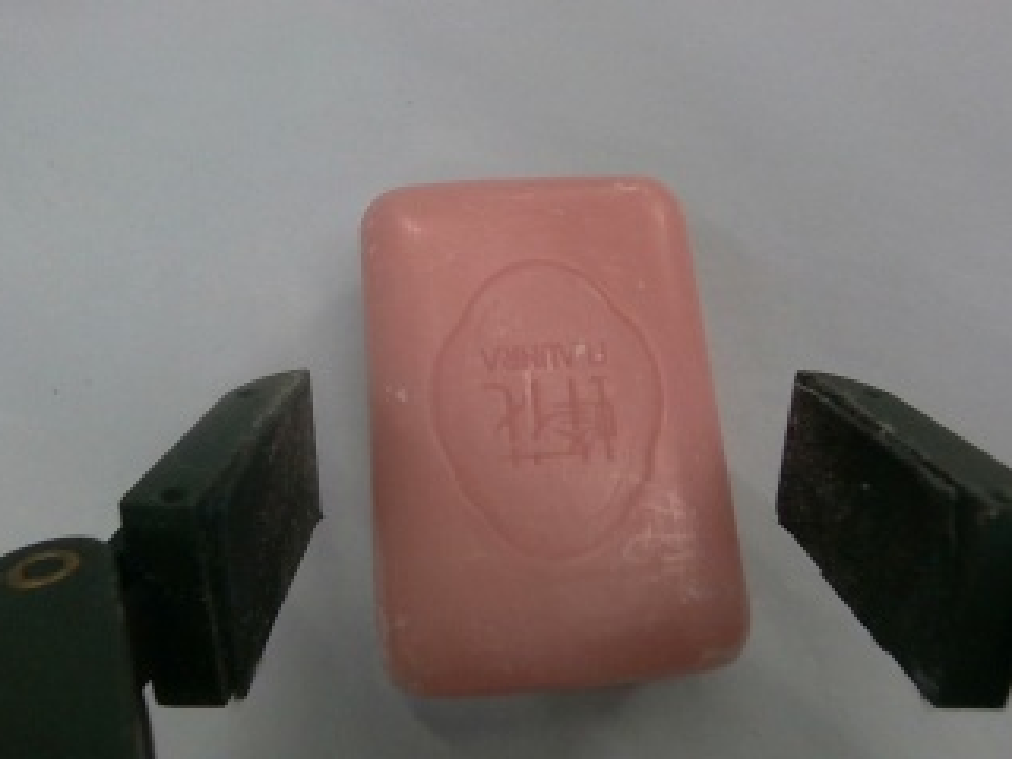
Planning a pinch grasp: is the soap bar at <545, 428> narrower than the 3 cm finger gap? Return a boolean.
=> false
